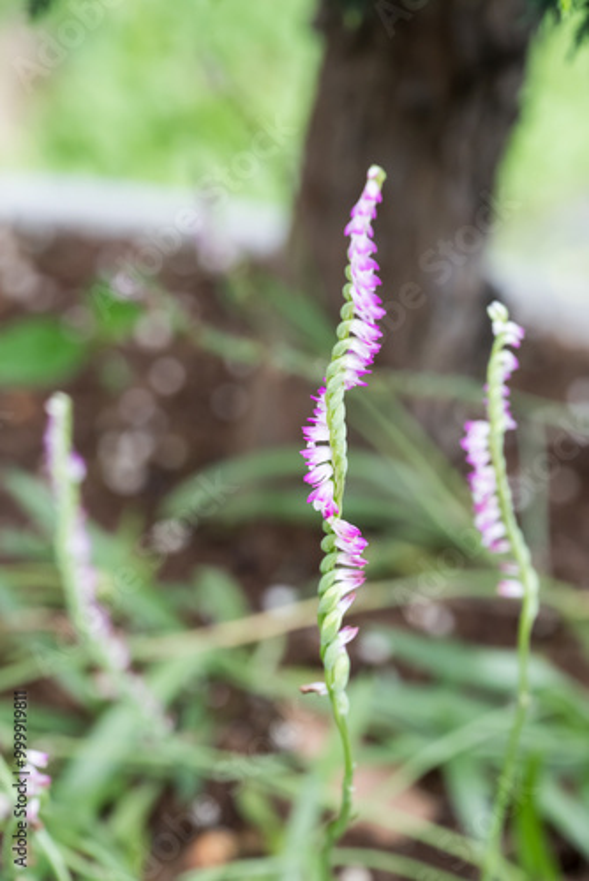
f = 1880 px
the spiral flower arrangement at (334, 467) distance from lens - 15.0 inches
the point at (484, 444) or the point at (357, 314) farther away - the point at (484, 444)
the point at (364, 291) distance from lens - 14.8 inches
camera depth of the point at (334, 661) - 15.6 inches
